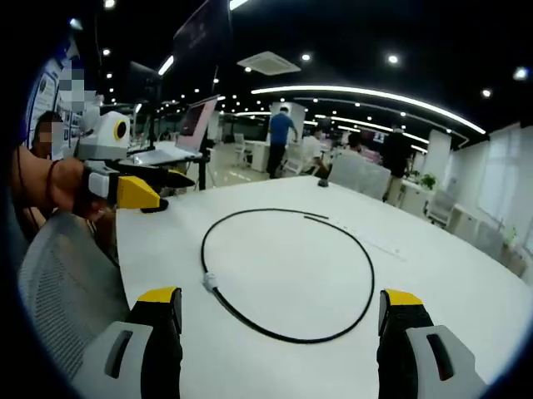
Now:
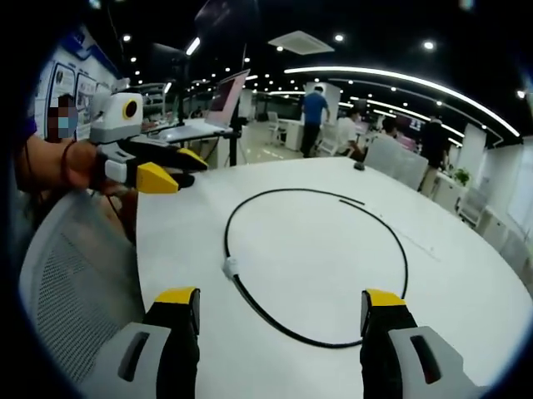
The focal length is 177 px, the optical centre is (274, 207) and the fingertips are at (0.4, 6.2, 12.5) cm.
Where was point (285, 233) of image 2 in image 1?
[256, 249]
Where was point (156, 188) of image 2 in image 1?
[138, 201]
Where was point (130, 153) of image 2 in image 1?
[115, 169]
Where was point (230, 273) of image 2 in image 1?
[210, 286]
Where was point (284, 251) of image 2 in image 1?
[257, 265]
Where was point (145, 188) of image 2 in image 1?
[125, 201]
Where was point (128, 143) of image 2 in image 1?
[116, 163]
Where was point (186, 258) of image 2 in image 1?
[167, 274]
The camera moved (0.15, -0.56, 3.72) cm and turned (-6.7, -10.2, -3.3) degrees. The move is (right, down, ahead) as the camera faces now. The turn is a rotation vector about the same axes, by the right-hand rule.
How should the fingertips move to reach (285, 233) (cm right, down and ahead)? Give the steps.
Same point in image 1: (256, 249)
Lens distortion: small
Corrected for the turn = (256, 249) rotated by (6.7, 10.2, 3.3) degrees = (286, 227)
Parallax in y = 227 − 233 = -6 px, too small to triangulate
Depth by eye ≈ 36.3 cm
Right of the camera = (x − centre x) × depth ÷ focal length = (285 − 274) × 36.3 ÷ 177 = 2.3 cm
Down from the camera = (y − centre y) × depth ÷ focal length = (233 − 207) × 36.3 ÷ 177 = 5.3 cm
From the fingertips = (right, down, depth) − fingertips = (2.3, 5.3, 36.3) − (0.4, 6.2, 12.5) = (1.9, -0.9, 23.8) cm
Between the fingers? no
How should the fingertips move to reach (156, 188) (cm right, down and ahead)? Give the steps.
Same point in image 1: (138, 201)
Lens distortion: too large to triangulate
Depth by eye ≈ 15.7 cm
Right of the camera ≈ -12.4 cm
Down from the camera ≈ -2.0 cm
From the fingertips = (right, down, depth) − fingertips = (-12.4, -2.0, 15.7) − (0.4, 6.2, 12.5) = (-12.8, -8.2, 3.2) cm
Between the fingers? no
